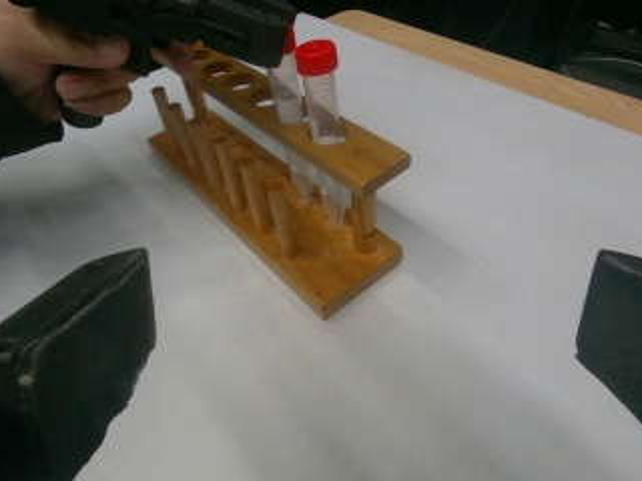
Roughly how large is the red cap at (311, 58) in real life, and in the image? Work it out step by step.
Real size ≈ 1.9 cm
Edges: (298, 60), (336, 55)
Size in pixels = √((336 − 298)² + (60 − 55)²) = 38 px
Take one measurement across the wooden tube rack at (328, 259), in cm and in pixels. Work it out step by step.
Real size ≈ 19.8 cm
Edges: (193, 68), (394, 266)
Size in pixels = √((394 − 193)² + (266 − 68)²) = 282 px
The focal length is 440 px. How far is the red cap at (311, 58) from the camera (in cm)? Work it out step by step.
Distance = focal length × real size / size in pixels = 440 × 1.9 / 38 = 22.0 cm
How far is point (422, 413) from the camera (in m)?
0.22
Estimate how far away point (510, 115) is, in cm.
39.5
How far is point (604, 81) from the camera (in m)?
1.58
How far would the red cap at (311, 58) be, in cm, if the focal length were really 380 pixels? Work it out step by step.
Distance = focal length × real size / size in pixels = 380 × 1.9 / 38 = 19.0 cm
